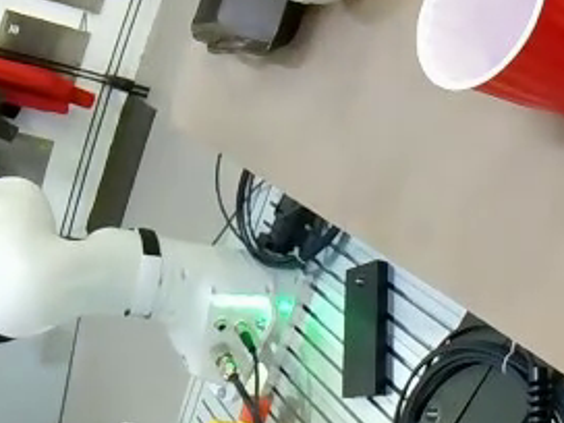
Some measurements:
Out of the spot at (54, 142) and the spot at (372, 336), closest to the camera is the spot at (372, 336).
Of the spot at (397, 359) and the spot at (185, 175), the one sitting further away is the spot at (185, 175).
In the real scene, the spot at (372, 336) and the spot at (397, 359) are separated by 3.9 centimeters, point to point.
